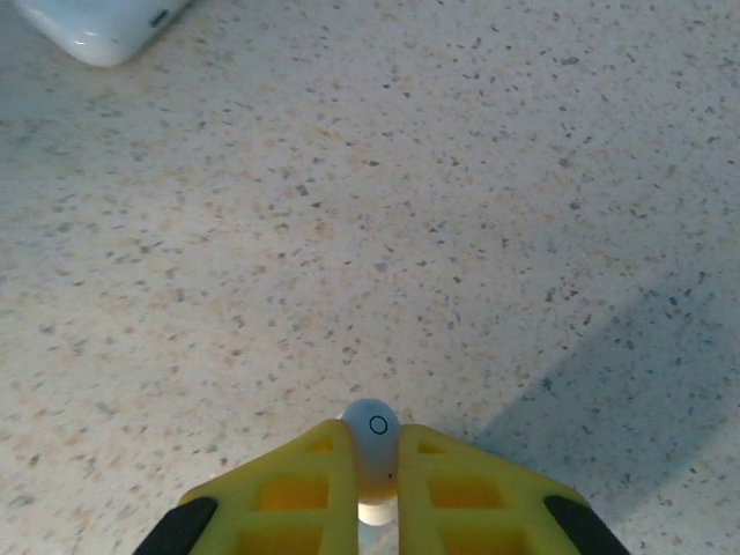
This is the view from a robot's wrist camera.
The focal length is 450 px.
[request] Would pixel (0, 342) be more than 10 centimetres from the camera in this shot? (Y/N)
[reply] Y
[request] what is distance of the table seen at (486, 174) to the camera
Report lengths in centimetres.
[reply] 17.1 centimetres
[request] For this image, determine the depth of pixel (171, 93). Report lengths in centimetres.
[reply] 16.7 centimetres
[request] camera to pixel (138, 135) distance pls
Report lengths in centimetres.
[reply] 16.4 centimetres
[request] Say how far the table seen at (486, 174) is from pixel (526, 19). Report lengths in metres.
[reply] 0.071 metres
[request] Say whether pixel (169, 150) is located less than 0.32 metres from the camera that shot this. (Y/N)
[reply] Y
